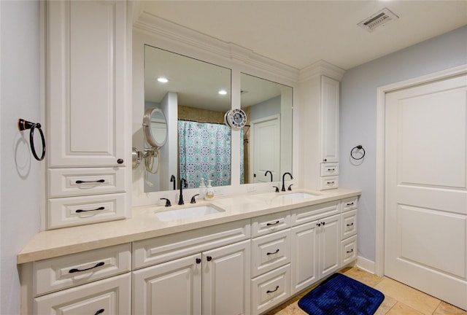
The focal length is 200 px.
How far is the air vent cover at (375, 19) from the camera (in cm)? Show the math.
Opposite edges: (361, 27), (392, 12)
True span: about 29.5 cm
Span in pixels = sqrt((392 - 361)^2 + (27 - 12)^2) = 34 px
Distance = focal length * true span / span in pixels = 200 * 29.5 / 34 = 173.5 cm
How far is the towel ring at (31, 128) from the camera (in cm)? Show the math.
Opposite edges: (19, 118), (43, 160)
True span: about 20.7 cm
Span in pixels = sqrt((43 - 19)^2 + (160 - 118)^2) = 48 px
Distance = focal length * true span / span in pixels = 200 * 20.7 / 48 = 86.2 cm
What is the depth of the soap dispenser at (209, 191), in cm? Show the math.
Opposite edges: (209, 179), (209, 199)
True span: about 19.1 cm
Span in pixels = 199 - 179 = 20 px
Distance = focal length * true span / span in pixels = 200 * 19.1 / 20 = 191.0 cm
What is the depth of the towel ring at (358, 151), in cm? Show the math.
Opposite edges: (350, 152), (365, 152)
True span: about 19.5 cm
Span in pixels = 365 - 350 = 15 px
Distance = focal length * true span / span in pixels = 200 * 19.5 / 15 = 260.0 cm
